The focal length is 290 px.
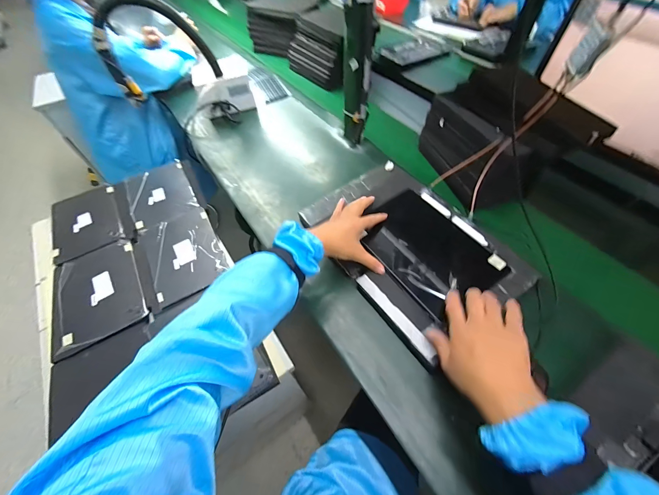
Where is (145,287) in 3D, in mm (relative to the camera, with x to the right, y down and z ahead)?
(-420, 90, 652)

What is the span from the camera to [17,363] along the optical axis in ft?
3.782

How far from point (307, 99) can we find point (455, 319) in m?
0.830

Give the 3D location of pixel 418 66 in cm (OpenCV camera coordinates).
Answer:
(33.5, -68.3, 107.8)

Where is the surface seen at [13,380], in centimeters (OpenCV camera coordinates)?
(-124.2, 52.1, 112.3)

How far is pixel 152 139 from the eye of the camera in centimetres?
108.9

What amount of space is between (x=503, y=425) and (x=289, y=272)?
0.299m

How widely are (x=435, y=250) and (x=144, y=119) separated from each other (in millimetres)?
1120

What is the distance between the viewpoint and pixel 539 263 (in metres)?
0.506

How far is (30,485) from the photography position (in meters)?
0.202

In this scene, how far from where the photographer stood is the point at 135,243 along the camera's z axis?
29.04 inches

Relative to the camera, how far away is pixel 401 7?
125.8cm

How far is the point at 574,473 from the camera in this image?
25.4cm

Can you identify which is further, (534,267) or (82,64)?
(82,64)

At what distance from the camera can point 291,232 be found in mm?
428

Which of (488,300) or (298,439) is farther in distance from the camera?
(298,439)

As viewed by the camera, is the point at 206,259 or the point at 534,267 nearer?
the point at 534,267

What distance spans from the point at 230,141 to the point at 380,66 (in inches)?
26.47

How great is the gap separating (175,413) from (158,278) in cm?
48.9

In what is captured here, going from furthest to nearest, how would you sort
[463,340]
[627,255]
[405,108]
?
[405,108] > [627,255] > [463,340]

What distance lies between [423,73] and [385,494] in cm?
125.9

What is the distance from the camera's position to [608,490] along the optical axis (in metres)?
0.242

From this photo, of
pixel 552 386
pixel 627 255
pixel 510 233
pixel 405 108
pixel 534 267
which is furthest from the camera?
pixel 405 108
